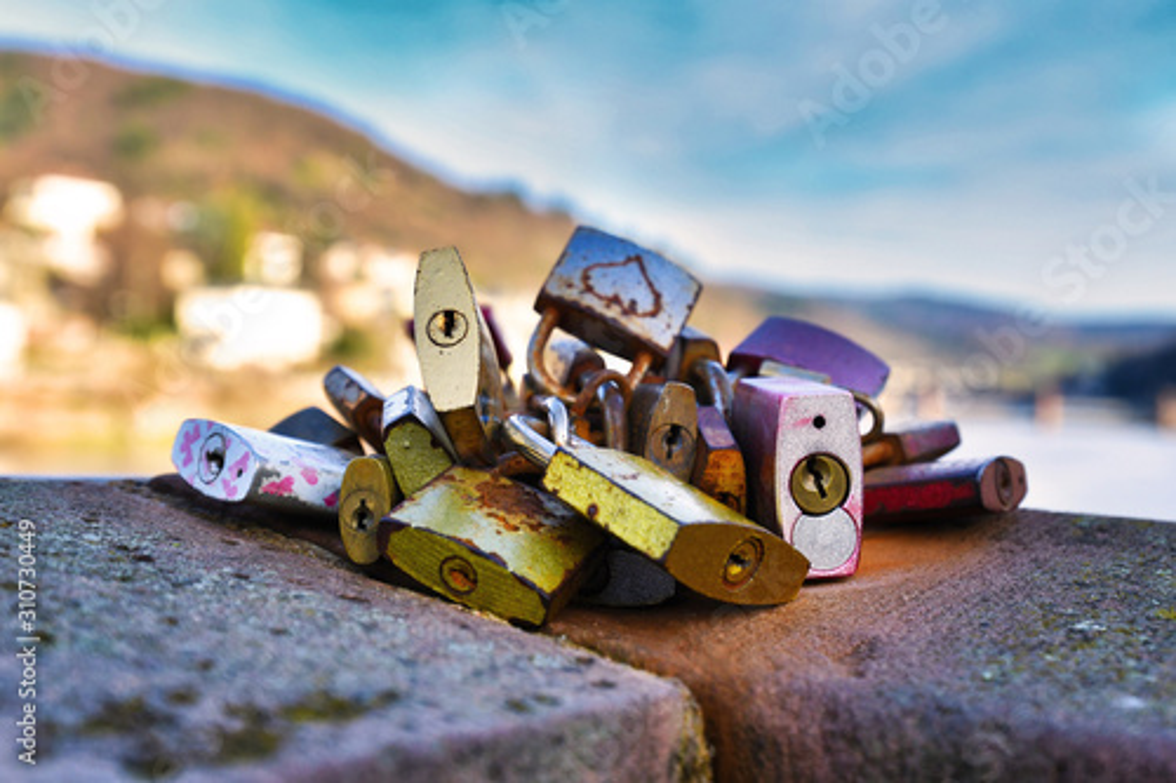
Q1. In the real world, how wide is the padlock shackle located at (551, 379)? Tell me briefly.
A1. It measures about 24 mm.

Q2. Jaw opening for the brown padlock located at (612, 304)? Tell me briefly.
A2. It measures about 43 mm.

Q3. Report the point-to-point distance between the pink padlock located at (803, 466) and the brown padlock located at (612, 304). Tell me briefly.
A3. Somewhere around 71 mm.

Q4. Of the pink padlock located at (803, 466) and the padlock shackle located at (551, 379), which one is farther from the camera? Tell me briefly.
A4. the padlock shackle

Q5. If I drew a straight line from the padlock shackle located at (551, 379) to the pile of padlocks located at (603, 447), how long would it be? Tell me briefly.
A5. Best guess: 55 mm.

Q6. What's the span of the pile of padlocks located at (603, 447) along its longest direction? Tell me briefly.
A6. Maybe 195 mm.

